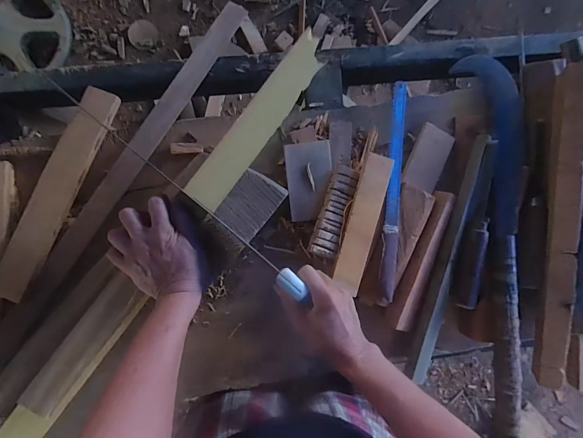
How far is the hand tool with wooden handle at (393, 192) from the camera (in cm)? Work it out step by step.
Endpoints: (400, 81), (386, 301)
Physical span ≈ 32.6 cm
Span in the image = √((400 - 386)² + (301 - 81)²) = 220 px
Focal length ≈ 330 px
Depth = focal length · physical span / span in the image = 330 · 32.6 / 220 = 48.9 cm
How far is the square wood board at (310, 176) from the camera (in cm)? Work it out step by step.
Endpoints: (306, 142), (314, 220)
Physical span ≈ 11.7 cm
Span in the image = √((314 - 306)² + (220 - 142)²) = 78 px
Depth = focal length · physical span / span in the image = 330 · 11.7 / 78 = 49.5 cm
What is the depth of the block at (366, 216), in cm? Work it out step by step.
Endpoints: (382, 155), (345, 288)
Physical span ≈ 19.8 cm
Span in the image = √((382 - 345)² + (288 - 155)²) = 138 px
Depth = focal length · physical span / span in the image = 330 · 19.8 / 138 = 47.3 cm
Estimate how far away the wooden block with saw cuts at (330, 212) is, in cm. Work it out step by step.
Endpoints: (350, 167), (320, 257)
Physical span ≈ 13.7 cm
Span in the image = √((350 - 320)² + (257 - 167)²) = 95 px
Depth = focal length · physical span / span in the image = 330 · 13.7 / 95 = 47.6 cm
